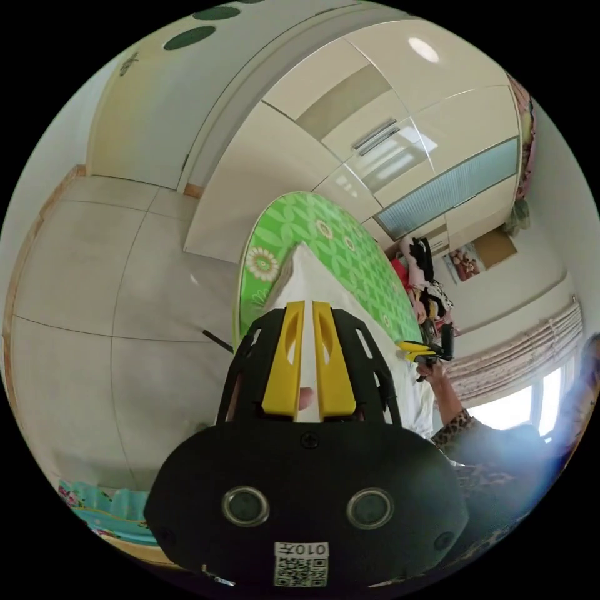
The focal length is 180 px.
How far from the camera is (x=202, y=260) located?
3.393ft

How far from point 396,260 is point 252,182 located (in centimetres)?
132.9

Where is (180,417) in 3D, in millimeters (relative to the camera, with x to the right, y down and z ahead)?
(-607, 556, 649)

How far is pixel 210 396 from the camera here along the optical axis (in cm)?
81.4

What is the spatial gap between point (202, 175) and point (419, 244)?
5.960 feet

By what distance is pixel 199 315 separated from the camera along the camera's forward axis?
92.8 cm

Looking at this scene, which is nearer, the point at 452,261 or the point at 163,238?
the point at 163,238

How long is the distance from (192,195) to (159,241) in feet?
1.650

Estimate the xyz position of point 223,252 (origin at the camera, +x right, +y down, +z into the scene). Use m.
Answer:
(-0.516, -0.355, 1.062)

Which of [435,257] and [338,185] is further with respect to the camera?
[435,257]

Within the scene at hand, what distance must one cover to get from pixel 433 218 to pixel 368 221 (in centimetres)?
65.8

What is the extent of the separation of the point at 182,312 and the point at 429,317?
7.828 ft

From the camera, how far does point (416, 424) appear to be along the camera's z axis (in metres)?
0.514

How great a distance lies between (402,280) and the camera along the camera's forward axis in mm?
1436

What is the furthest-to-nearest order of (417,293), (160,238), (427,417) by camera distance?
1. (417,293)
2. (160,238)
3. (427,417)

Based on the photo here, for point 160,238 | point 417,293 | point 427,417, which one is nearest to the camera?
point 427,417

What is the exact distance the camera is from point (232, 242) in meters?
1.004

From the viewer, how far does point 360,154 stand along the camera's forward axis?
0.606m

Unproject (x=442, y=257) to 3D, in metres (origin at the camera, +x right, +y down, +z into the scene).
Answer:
(1.997, -0.697, 1.973)

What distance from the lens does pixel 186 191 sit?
3.305 ft

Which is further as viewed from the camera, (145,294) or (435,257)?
(435,257)

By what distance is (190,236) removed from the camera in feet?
2.774

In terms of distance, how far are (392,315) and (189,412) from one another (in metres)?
1.074
